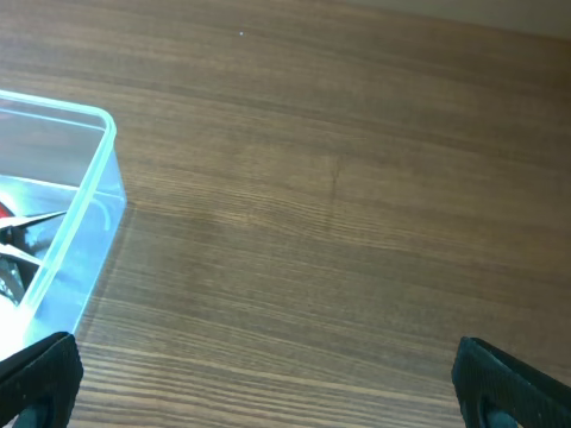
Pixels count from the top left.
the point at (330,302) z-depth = 0.320 m
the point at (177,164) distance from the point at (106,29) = 0.234 m
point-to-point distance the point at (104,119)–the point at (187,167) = 0.115 m
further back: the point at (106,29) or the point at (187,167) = The point at (106,29)
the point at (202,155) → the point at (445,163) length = 0.256 m
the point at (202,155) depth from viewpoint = 0.381 m
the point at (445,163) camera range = 0.420 m
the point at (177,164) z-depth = 0.371 m
